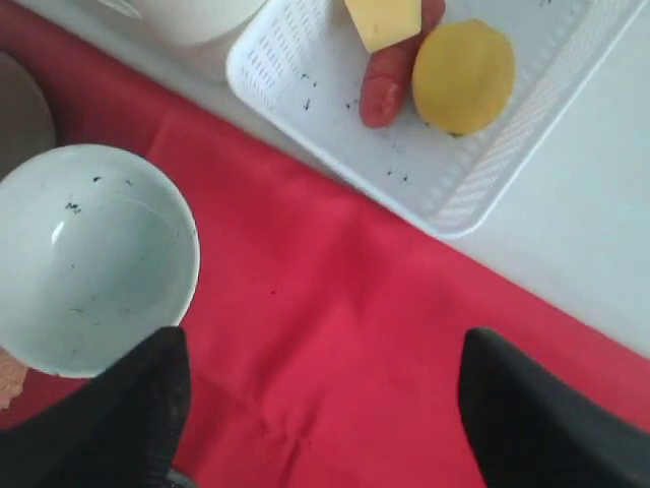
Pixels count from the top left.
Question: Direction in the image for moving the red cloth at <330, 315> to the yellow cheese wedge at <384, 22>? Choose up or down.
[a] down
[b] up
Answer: [b] up

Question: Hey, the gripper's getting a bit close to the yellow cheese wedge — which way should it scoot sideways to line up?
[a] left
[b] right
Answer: [b] right

